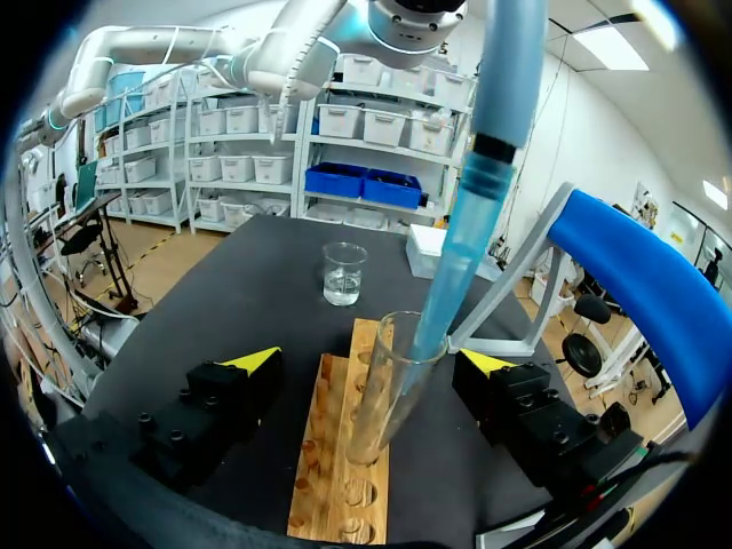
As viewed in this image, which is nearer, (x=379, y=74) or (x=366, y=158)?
(x=379, y=74)

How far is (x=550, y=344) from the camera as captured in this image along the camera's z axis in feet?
4.694

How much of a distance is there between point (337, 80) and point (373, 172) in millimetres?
893

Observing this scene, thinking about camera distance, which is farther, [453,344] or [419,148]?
[419,148]

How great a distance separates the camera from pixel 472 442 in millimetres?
203

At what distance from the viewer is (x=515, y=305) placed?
0.447 m

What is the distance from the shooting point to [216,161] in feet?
5.417

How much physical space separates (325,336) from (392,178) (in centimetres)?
194.7

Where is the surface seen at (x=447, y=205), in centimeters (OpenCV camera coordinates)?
(67.5, -54.9, 200.6)

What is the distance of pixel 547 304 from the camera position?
277 mm

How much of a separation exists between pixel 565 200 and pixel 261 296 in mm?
444

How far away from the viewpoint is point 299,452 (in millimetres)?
178

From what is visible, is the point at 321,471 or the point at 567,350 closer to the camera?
the point at 321,471

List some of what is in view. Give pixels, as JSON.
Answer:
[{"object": "beaker", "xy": [344, 273]}, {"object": "rack", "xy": [333, 459]}]

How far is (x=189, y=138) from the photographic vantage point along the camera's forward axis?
1.450 meters

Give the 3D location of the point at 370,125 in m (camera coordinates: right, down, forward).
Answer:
(-0.007, -0.935, 1.393)

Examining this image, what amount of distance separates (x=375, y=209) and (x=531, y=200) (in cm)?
171.4

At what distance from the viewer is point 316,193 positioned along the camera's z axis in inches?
66.05
